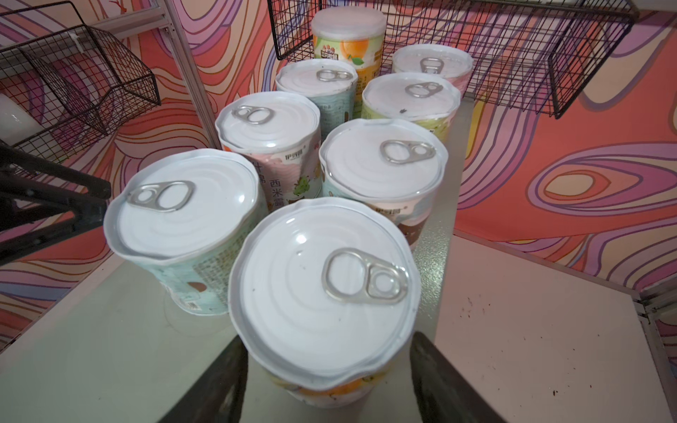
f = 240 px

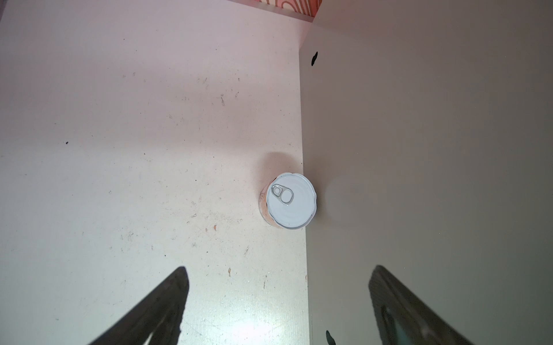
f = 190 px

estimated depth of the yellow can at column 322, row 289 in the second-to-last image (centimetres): 9.3
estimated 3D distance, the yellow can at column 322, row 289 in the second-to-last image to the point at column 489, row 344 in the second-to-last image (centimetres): 51.6
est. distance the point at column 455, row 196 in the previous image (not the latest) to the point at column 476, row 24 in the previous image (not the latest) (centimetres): 34.5
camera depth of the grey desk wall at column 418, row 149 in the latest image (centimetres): 15.1
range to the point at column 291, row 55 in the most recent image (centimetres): 39.9
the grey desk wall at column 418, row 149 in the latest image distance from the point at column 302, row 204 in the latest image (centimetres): 15.6
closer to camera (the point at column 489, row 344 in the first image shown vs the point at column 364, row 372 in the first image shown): point at column 364, row 372 in the first image shown
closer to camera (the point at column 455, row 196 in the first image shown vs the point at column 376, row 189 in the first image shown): point at column 376, row 189 in the first image shown
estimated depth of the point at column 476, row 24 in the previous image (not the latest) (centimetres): 37.7
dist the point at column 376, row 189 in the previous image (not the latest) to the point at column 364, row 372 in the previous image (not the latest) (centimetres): 7.9
